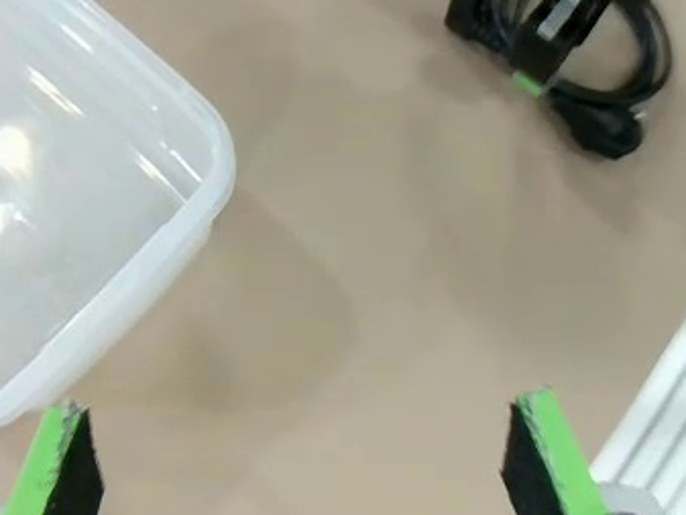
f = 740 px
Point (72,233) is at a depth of 452 mm.
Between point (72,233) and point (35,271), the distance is 35 mm.
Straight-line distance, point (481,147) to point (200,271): 209 mm.
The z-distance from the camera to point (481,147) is 501 mm.
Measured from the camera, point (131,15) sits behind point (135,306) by 91 mm.
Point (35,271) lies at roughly 442 mm from the camera.
